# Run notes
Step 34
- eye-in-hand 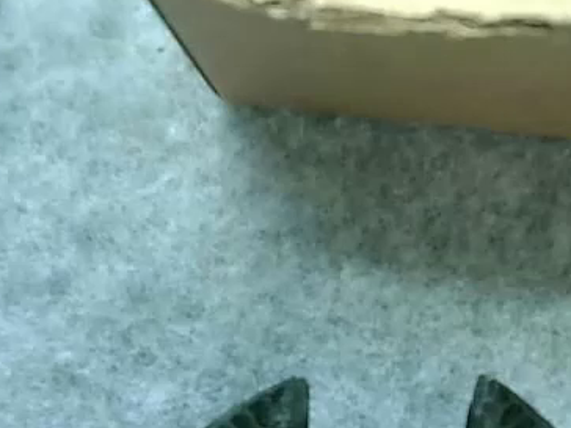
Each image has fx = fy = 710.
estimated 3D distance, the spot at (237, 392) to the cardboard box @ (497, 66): 0.076 meters
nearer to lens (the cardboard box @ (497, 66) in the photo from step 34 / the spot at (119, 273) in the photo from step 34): the cardboard box @ (497, 66) in the photo from step 34
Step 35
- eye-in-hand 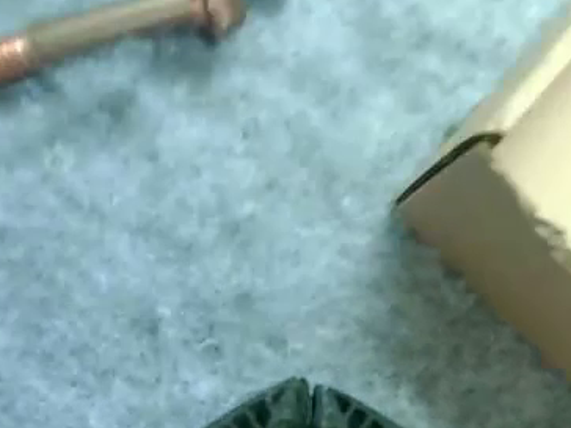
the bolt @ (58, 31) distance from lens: 0.157 meters
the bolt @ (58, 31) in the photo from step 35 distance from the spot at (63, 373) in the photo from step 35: 0.071 meters
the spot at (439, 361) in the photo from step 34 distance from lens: 0.130 meters
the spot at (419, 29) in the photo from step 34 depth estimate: 0.093 meters
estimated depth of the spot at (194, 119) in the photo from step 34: 0.148 meters
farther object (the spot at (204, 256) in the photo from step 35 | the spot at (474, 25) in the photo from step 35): the spot at (474, 25) in the photo from step 35
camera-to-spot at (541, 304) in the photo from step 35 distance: 0.146 meters
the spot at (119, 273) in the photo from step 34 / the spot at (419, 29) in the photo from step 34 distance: 0.080 meters
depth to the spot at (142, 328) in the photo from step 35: 0.154 meters
